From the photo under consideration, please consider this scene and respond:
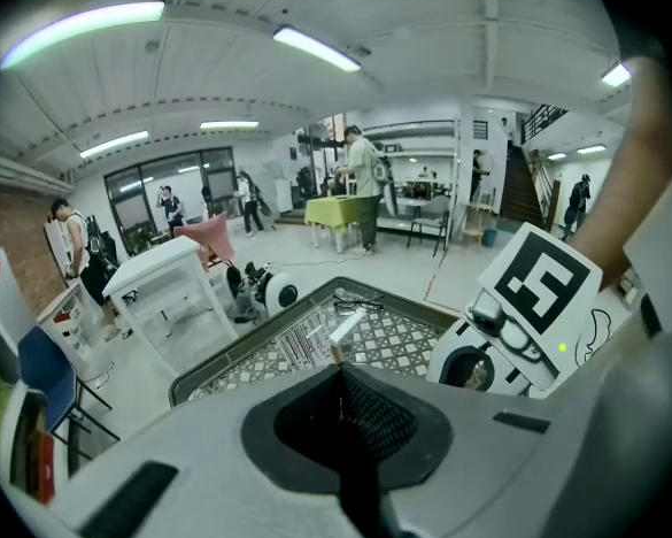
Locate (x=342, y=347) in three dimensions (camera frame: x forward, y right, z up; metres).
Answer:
(0.370, 0.016, -0.178)

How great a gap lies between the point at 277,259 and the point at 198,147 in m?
3.912

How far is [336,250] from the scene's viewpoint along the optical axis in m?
2.660

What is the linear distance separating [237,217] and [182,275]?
4298 millimetres

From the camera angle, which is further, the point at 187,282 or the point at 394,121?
the point at 394,121

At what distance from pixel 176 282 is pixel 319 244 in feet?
7.378

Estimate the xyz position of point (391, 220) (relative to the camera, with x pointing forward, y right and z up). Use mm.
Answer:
(3329, 1093, 979)

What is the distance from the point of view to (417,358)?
1.079 ft

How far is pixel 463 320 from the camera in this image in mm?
142

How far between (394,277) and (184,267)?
77.49 inches

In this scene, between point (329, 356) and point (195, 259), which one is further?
point (195, 259)

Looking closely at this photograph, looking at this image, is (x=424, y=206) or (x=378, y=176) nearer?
(x=378, y=176)

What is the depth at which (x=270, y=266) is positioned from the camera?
231.4 cm

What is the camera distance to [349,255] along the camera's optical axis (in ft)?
7.991

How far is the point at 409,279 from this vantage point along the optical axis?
1806mm

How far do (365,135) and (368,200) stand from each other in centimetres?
157.3

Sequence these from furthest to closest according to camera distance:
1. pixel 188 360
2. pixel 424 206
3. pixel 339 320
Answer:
pixel 424 206 → pixel 188 360 → pixel 339 320

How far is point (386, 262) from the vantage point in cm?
218.8

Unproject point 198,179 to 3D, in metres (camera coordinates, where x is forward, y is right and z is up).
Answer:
(3.503, -3.489, 2.318)

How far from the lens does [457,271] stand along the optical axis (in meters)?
1.867

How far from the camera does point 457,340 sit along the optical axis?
0.452 feet

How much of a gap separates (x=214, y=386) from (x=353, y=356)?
310 millimetres

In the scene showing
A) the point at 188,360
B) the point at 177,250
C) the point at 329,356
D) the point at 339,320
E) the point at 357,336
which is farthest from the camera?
the point at 188,360
